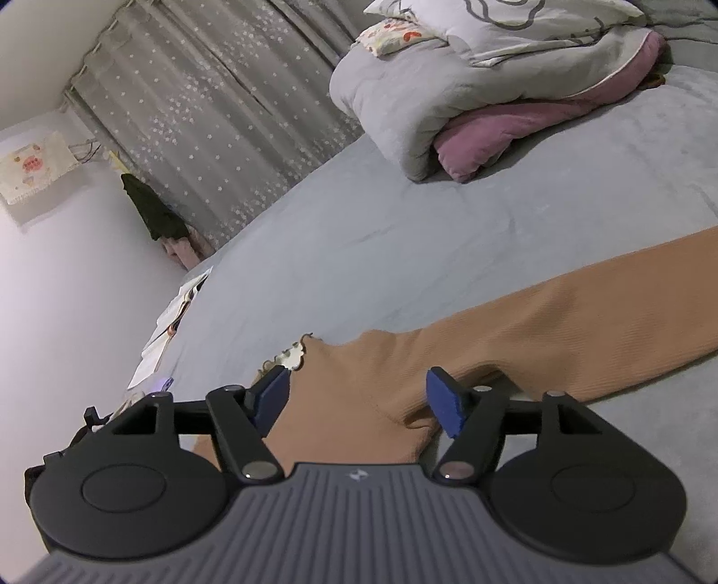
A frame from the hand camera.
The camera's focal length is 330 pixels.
(1) the camera and pixel (376, 194) more than 100 centimetres apart?
Solution: No.
(2) Tell me: pixel (183, 164) or pixel (318, 218), which is nearer the camera?
Solution: Pixel (318, 218).
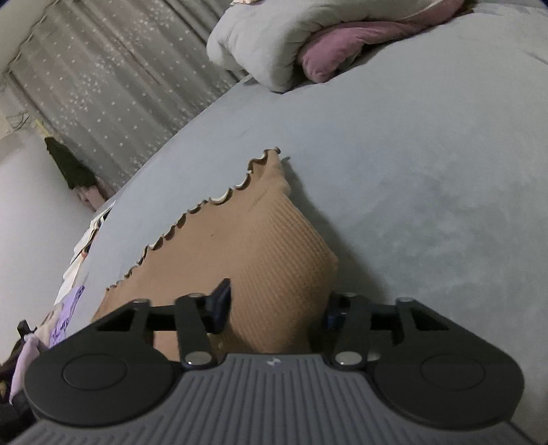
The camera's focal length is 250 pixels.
(3) the camera and pixel (93, 233) more than 200 centimetres apart?
Solution: No.
(4) Tell me: pixel (275, 116) or pixel (295, 125), which is nearer the camera?
Solution: Pixel (295, 125).
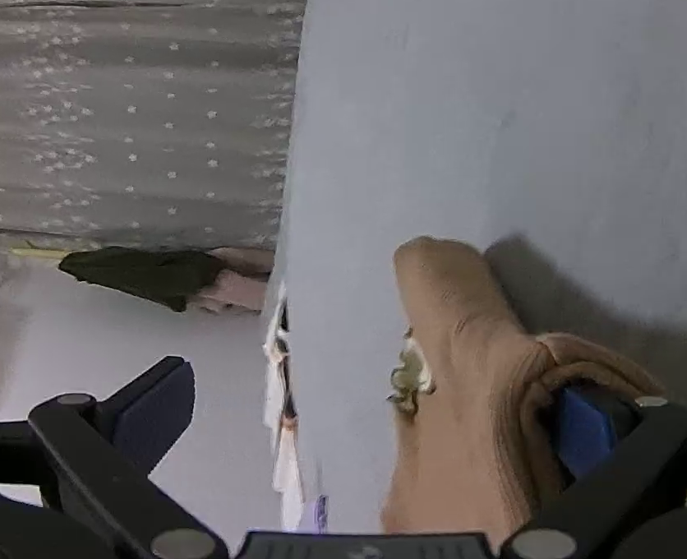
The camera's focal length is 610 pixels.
(5) the camera and pixel (120, 251) more than 100 centimetres apart?
Solution: Yes.
(6) Tell me: pixel (123, 217) or pixel (313, 154), which is nearer the camera?
Solution: Pixel (313, 154).
